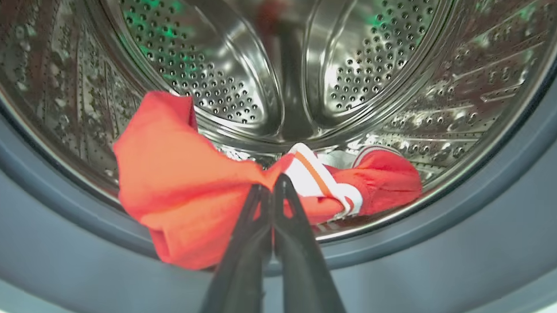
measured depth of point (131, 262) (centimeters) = 18.1
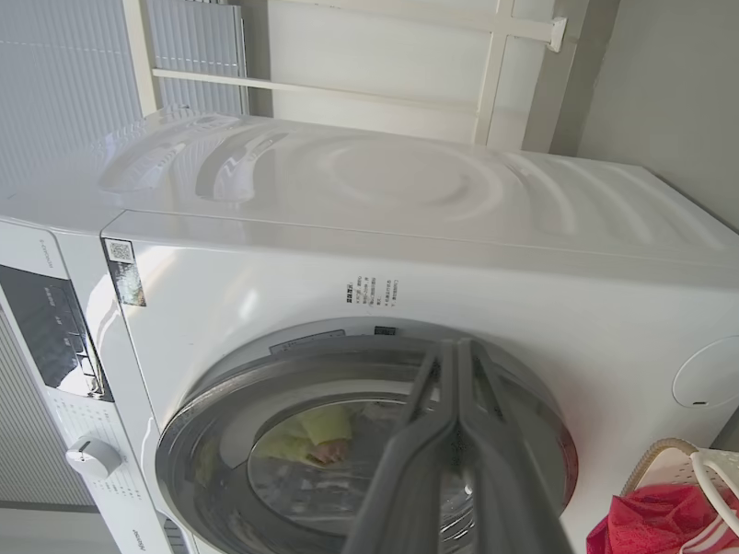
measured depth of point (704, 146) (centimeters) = 55.6
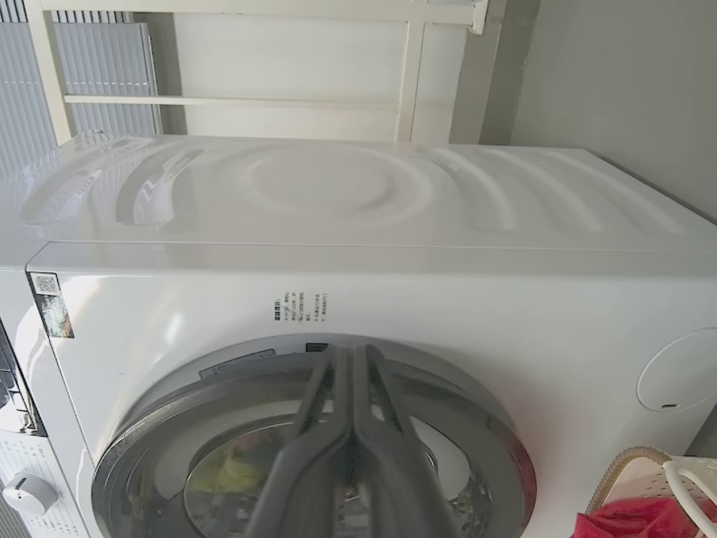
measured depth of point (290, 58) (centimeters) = 102.7
